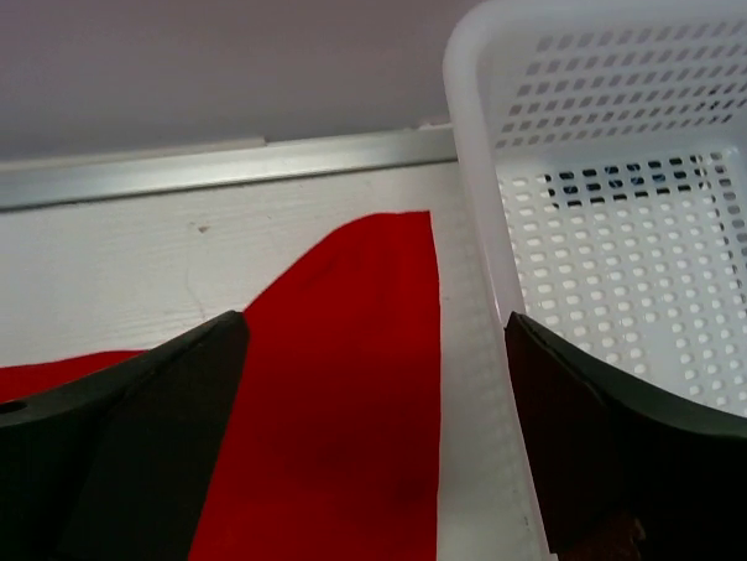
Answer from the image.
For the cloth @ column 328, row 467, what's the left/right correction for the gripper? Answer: From here, 2.9 centimeters to the left.
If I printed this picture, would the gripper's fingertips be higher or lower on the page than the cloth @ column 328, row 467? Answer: In the picture, the gripper's fingertips appear higher than the cloth @ column 328, row 467.
